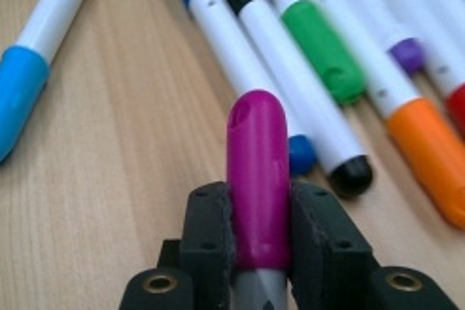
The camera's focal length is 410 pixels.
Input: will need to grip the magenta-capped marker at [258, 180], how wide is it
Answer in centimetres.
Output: Approximately 1.6 cm.
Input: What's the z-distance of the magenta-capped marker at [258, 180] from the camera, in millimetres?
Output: Approximately 100 mm.
